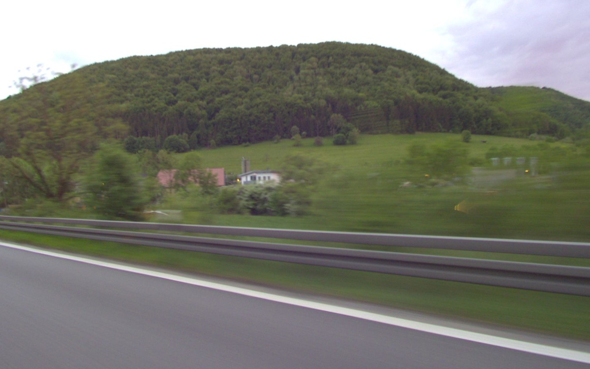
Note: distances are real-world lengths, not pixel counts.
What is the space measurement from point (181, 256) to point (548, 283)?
271 inches

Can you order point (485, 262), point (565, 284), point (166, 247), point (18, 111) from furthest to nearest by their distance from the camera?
point (18, 111)
point (166, 247)
point (485, 262)
point (565, 284)

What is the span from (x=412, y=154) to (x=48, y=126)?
4912 centimetres

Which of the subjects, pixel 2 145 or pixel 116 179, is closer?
pixel 116 179

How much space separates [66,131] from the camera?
3399cm

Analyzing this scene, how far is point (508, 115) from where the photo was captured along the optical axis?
14.1 m

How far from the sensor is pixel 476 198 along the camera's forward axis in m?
8.97

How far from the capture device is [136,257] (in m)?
9.88

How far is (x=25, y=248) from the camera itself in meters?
13.6

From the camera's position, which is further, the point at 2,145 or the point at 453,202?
the point at 2,145

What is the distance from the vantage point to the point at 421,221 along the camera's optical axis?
1077 centimetres

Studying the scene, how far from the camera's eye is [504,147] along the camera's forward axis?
1548 centimetres

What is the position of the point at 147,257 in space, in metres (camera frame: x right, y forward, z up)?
(-3.62, 9.59, -1.74)

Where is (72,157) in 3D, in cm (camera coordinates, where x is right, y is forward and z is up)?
(-2062, 3604, 246)

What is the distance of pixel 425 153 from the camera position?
6144 centimetres

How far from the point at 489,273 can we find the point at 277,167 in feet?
232

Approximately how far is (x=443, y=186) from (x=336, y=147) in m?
4.00

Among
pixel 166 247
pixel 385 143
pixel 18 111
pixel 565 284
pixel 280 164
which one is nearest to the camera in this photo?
pixel 565 284

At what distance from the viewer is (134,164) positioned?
25570mm

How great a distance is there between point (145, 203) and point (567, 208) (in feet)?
70.2

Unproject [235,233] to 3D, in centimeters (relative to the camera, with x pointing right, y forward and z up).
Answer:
(-123, 817, -98)

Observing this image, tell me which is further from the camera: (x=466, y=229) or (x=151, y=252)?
(x=151, y=252)

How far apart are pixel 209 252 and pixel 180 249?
3.29 ft
